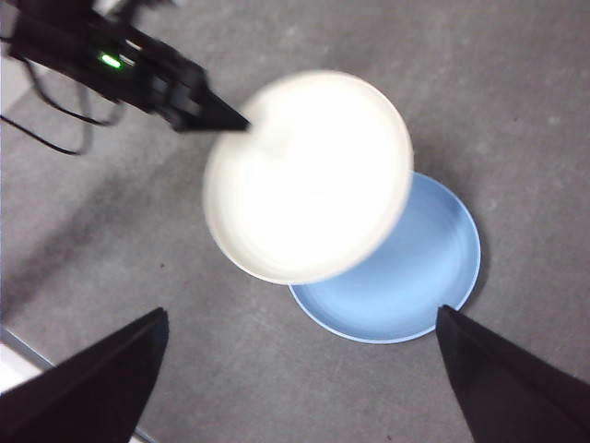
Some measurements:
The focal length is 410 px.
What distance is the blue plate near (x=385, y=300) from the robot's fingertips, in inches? 12.5
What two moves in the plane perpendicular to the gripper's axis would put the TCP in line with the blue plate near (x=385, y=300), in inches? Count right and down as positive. (3.3, 6.2)
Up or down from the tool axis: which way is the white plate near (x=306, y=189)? down
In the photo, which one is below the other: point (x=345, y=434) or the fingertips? point (x=345, y=434)
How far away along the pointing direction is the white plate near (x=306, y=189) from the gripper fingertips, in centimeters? 26.8
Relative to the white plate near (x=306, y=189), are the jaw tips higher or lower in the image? lower
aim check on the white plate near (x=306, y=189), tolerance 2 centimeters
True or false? false
